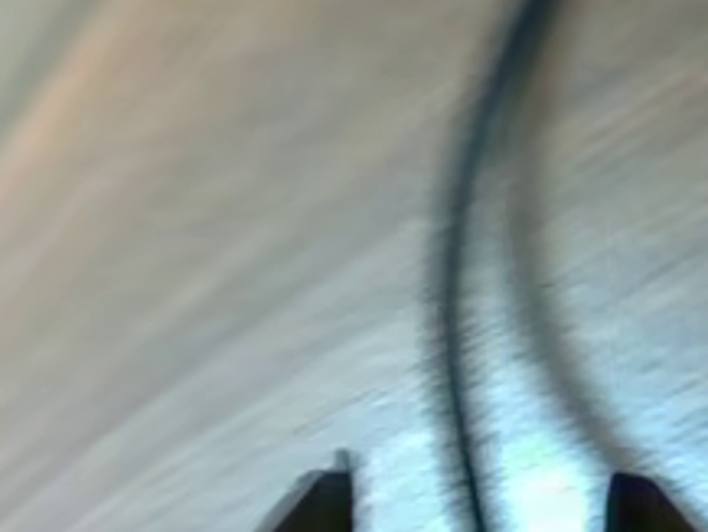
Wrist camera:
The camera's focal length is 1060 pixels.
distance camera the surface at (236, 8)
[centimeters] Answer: approx. 23.2cm
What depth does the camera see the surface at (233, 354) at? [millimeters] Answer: approx. 233mm
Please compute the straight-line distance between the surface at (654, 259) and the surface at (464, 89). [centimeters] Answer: approx. 4.8cm
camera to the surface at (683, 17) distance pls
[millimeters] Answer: approx. 145mm
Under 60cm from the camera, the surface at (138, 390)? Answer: yes
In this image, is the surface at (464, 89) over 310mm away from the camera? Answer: no
